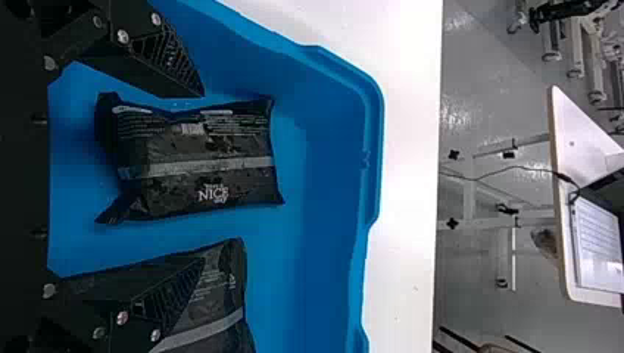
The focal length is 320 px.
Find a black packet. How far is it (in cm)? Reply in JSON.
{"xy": [192, 156], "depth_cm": 21.3}
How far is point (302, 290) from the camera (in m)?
0.273
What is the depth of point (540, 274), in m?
2.266
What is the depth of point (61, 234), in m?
0.193
